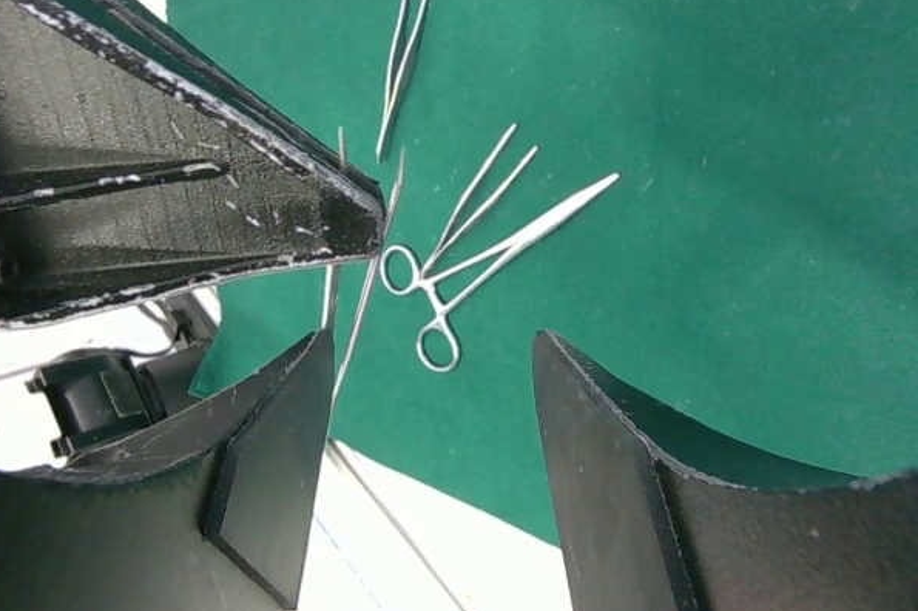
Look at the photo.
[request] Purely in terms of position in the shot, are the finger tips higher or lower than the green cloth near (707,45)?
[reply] The finger tips are lower in the shot.
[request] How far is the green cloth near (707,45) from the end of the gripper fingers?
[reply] 0.145 m from the fingertips.
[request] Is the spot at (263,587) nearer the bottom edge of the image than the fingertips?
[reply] Yes.
